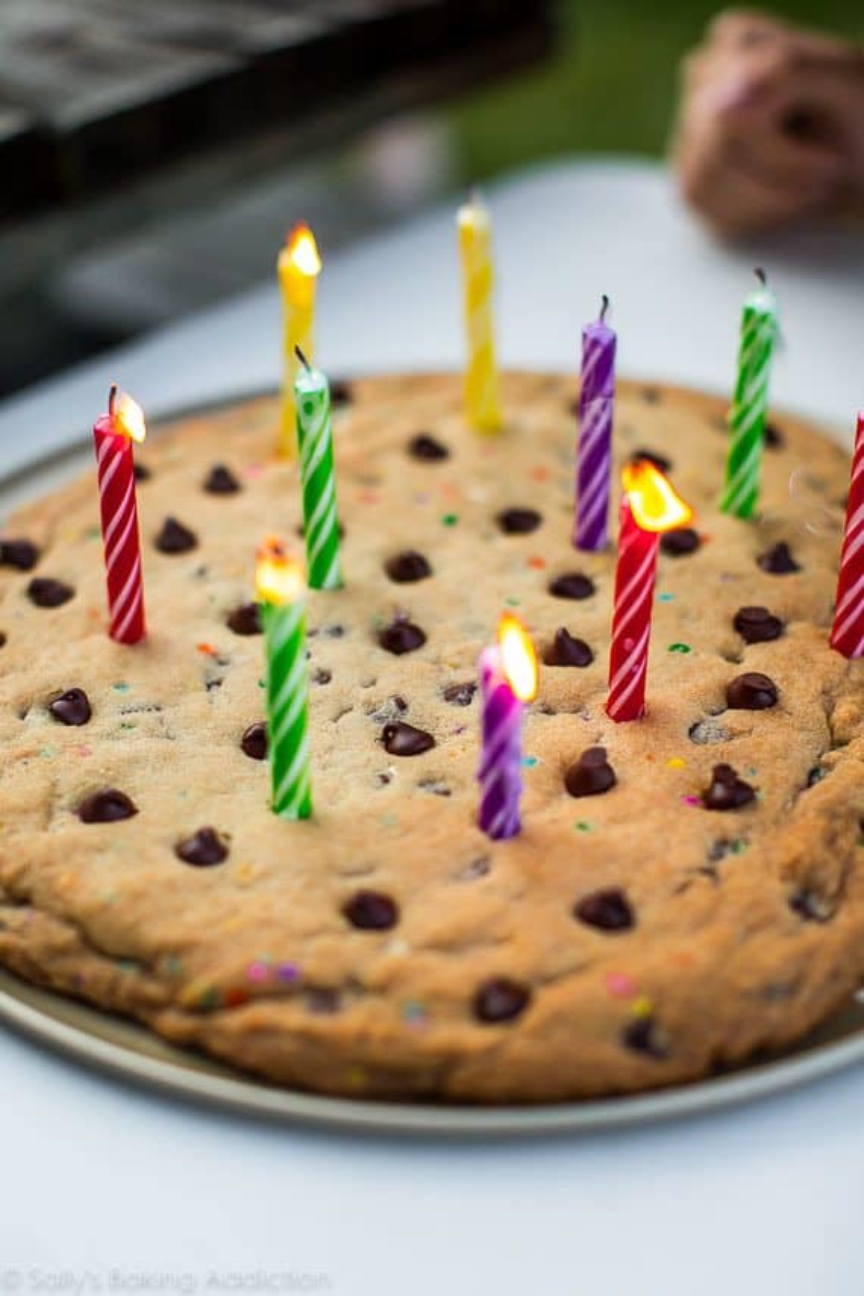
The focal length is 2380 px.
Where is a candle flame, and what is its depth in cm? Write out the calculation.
Location: (517, 658)
Opposite edges: (507, 613), (528, 701)
Size in pixels = √((528 − 507)² + (701 − 613)²) = 90 px
True size ≈ 1.8 cm
Depth = focal length × true size / size in pixels = 2380 × 1.8 / 90 = 47.6 cm
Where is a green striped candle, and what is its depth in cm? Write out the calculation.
Location: (285, 679)
Opposite edges: (276, 540), (294, 816)
Size in pixels = √((294 − 276)² + (816 − 540)²) = 277 px
True size ≈ 5.5 cm
Depth = focal length × true size / size in pixels = 2380 × 5.5 / 277 = 47.3 cm
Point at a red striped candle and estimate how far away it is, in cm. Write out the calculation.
Location: (637, 581)
Opposite edges: (622, 717), (652, 466)
Size in pixels = √((652 − 622)² + (717 − 466)²) = 253 px
True size ≈ 5.4 cm
Depth = focal length × true size / size in pixels = 2380 × 5.4 / 253 = 50.8 cm
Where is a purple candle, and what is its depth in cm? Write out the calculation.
Location: (594, 434)
Opposite edges: (591, 549), (604, 297)
Size in pixels = √((604 − 591)² + (549 − 297)²) = 252 px
True size ≈ 6.2 cm
Depth = focal length × true size / size in pixels = 2380 × 6.2 / 252 = 58.6 cm
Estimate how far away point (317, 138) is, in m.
0.837
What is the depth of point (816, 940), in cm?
47.0
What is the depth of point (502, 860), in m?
0.485
